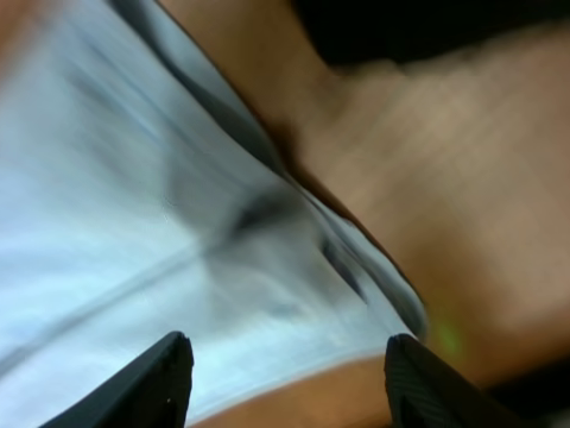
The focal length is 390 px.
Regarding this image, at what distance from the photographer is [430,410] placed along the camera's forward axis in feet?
0.23

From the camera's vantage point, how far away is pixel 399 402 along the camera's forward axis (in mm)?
85

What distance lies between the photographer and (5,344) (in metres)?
0.20

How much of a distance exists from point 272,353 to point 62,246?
0.11m

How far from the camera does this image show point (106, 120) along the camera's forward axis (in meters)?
0.12

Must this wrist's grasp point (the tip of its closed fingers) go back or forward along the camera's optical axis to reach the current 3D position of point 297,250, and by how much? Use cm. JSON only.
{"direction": "forward", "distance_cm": 5.7}

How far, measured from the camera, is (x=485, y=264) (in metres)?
0.16

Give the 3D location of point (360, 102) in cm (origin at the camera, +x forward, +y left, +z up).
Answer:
(11.4, -2.2, 3.3)

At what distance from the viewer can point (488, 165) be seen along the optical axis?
5.01 inches

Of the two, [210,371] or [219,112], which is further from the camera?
[210,371]

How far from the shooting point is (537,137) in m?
0.12

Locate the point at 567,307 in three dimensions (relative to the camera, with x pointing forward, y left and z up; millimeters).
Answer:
(175, -130, -43)

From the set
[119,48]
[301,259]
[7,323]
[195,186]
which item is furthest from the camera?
[7,323]

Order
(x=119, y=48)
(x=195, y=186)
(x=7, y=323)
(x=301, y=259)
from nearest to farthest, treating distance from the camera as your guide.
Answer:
1. (x=119, y=48)
2. (x=195, y=186)
3. (x=301, y=259)
4. (x=7, y=323)

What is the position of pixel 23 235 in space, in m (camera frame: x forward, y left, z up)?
(0.148, 0.101, -0.008)

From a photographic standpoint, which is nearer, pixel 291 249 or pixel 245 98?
pixel 245 98

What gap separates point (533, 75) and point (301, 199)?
78mm

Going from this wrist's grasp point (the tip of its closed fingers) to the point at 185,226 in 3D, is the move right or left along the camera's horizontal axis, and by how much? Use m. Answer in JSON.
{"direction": "left", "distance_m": 0.037}

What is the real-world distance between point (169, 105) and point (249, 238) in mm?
57

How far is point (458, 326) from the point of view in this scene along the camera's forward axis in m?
0.18

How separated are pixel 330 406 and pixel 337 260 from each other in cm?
13.0

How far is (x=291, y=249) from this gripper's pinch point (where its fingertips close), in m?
0.06

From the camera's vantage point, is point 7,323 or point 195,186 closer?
point 195,186

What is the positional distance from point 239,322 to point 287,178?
0.09 meters

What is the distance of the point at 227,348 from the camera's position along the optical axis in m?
0.20

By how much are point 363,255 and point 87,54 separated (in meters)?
0.12

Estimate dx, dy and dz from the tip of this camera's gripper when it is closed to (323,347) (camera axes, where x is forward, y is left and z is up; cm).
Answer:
(10.2, -1.9, -3.4)
